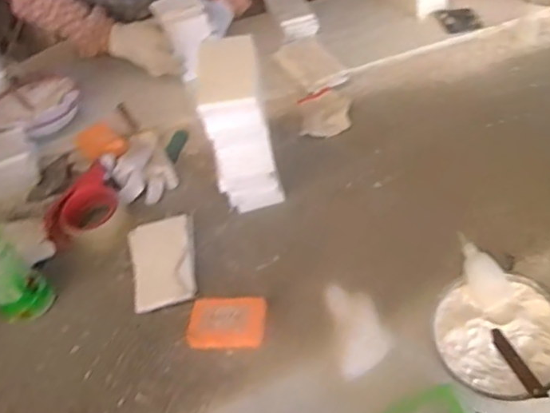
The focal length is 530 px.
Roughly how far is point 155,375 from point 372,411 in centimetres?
28.7

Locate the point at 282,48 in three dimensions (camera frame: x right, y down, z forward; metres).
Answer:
(0.019, -0.328, 1.100)

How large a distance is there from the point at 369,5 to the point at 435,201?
596 mm

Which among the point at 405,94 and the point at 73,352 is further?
the point at 405,94

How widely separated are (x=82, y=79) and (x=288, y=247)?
0.601m

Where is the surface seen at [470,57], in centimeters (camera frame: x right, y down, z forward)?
(39.9, -30.4, 102.8)

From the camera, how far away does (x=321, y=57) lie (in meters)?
0.995

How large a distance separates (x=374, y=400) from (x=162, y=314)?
0.320 m

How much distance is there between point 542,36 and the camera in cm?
101.3

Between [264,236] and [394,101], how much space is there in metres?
0.372

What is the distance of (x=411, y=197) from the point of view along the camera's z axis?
819 millimetres

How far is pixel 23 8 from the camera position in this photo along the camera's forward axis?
1.098 meters

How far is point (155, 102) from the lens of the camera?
1.089 meters

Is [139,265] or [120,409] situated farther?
[139,265]

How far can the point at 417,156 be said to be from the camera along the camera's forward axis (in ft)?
2.870

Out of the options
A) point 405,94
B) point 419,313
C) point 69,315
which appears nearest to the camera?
point 419,313

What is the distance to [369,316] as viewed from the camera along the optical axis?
66.5cm

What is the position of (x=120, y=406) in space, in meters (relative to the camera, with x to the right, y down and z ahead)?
(-0.186, 0.247, 0.708)

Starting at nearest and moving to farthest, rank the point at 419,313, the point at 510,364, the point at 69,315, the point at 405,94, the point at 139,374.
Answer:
the point at 510,364, the point at 419,313, the point at 139,374, the point at 69,315, the point at 405,94

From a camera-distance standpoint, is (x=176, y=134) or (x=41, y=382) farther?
(x=176, y=134)

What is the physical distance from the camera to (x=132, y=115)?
1090 mm

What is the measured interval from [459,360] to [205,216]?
1.538 feet

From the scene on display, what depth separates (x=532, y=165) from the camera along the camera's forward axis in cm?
80.7
